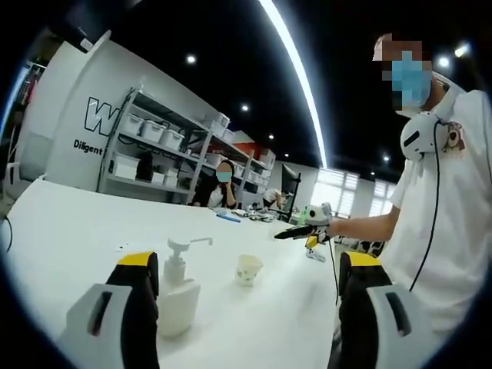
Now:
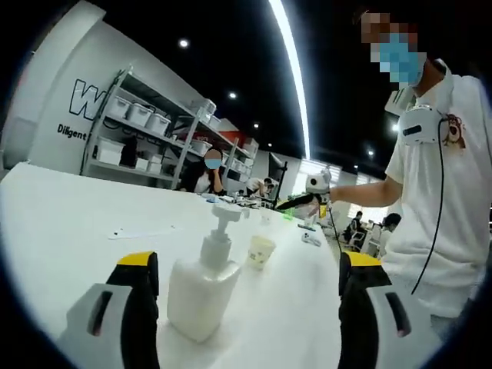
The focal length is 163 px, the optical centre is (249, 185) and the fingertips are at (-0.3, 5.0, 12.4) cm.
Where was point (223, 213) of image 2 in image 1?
[175, 246]
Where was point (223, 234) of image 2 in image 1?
[178, 259]
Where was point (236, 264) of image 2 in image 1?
[196, 282]
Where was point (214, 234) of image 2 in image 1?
[171, 259]
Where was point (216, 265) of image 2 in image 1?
[174, 281]
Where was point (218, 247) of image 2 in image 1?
[175, 268]
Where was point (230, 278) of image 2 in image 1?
[185, 292]
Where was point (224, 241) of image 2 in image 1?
[179, 265]
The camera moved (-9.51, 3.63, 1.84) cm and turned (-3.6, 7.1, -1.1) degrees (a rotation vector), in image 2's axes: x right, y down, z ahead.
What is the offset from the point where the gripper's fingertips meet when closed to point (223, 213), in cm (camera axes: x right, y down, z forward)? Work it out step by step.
Match in image 1: (175, 246)
Lens distortion: too large to triangulate
Estimated depth ~ 15.7 cm
Right of the camera = (x - centre x) * depth / focal length = (223 - 249) * 15.7 / 163 = -2.5 cm
Down from the camera = (y - centre y) * depth / focal length = (213 - 185) * 15.7 / 163 = 2.7 cm
From the fingertips = (right, down, depth) - fingertips = (-2.5, 2.7, 15.7) - (-0.3, 5.0, 12.4) = (-2.2, -2.3, 3.3) cm
Between the fingers? no
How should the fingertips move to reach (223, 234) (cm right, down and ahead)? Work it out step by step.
Match in image 1: (178, 259)
Lens distortion: too large to triangulate
Estimated depth ~ 16.8 cm
Right of the camera ~ -2.8 cm
Down from the camera ~ 5.2 cm
From the fingertips = (right, down, depth) - fingertips = (-2.8, 5.2, 16.8) - (-0.3, 5.0, 12.4) = (-2.5, 0.2, 4.4) cm
Between the fingers? no
